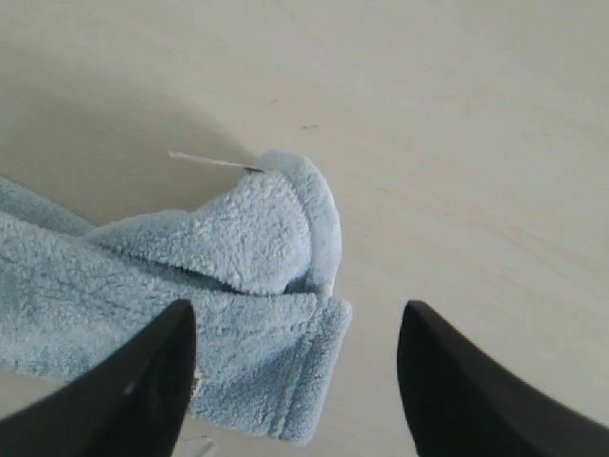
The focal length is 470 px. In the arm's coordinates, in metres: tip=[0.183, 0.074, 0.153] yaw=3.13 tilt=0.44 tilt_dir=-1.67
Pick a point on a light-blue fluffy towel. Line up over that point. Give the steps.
Light-blue fluffy towel: at (228, 286)
Spot straight below the gripper: (286, 290)
Gap right in the image ≈ -0.029 m
Gap up in the image ≈ 0.003 m
Image right, in the arm's axes = (cos(yaw), sin(yaw)) = (cos(3.13), sin(3.13)) = (-1.000, 0.012)
Image up, in the arm's axes = (-sin(yaw), cos(yaw)) = (-0.012, -1.000)
Move = gap right × image right + gap up × image up = -0.029 × (-1.000, 0.012) + 0.003 × (-0.012, -1.000) = (0.029, -0.003) m
New position = tip + move = (0.183, 0.074) + (0.029, -0.003) = (0.212, 0.071) m
Distance to move = √(0.029² + (-0.003)²) = 0.029 m
Already lined up (within 0.02 m)? 0.029 ≥ 0.02, so no
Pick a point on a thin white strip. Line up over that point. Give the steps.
Thin white strip: at (205, 160)
Spot straight below the gripper: (286, 290)
Gap right in the image ≈ -0.049 m
Gap up in the image ≈ 0.071 m
Image right, in the arm's axes = (cos(yaw), sin(yaw)) = (cos(3.13), sin(3.13)) = (-1.000, 0.012)
Image up, in the arm's axes = (-sin(yaw), cos(yaw)) = (-0.012, -1.000)
Move = gap right × image right + gap up × image up = -0.049 × (-1.000, 0.012) + 0.071 × (-0.012, -1.000) = (0.048, -0.072) m
New position = tip + move = (0.183, 0.074) + (0.048, -0.072) = (0.231, 0.002) m
Distance to move = √(0.048² + (-0.072)²) = 0.087 m
Already lined up (within 0.02 m)? 0.087 ≥ 0.02, so no
